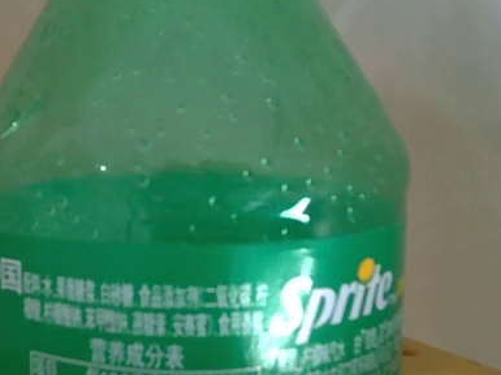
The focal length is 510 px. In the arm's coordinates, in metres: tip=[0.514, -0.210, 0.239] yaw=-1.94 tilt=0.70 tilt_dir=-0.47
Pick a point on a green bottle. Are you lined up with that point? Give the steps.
Green bottle: pixel (186, 184)
Going straight down, the gripper lands at: (185, 352)
Gap right in the picture ~ -0.005 m
Gap up in the picture ~ 0.021 m
Picture right, in the arm's axes = (cos(yaw), sin(yaw)) = (cos(-1.94), sin(-1.94)) = (-0.361, -0.933)
Picture up, in the arm's axes = (-sin(yaw), cos(yaw)) = (0.933, -0.361)
Move = gap right * picture right + gap up * picture up = -0.005 * (-0.361, -0.933) + 0.021 * (0.933, -0.361) = (0.021, -0.003) m
Target = tip + move = (0.514, -0.210) + (0.021, -0.003) = (0.535, -0.213) m
Length of the move = sqrt(0.021**2 + (-0.003)**2) = 0.021 m
Lined up (within 0.02 m)? 0.021 >= 0.02, so no
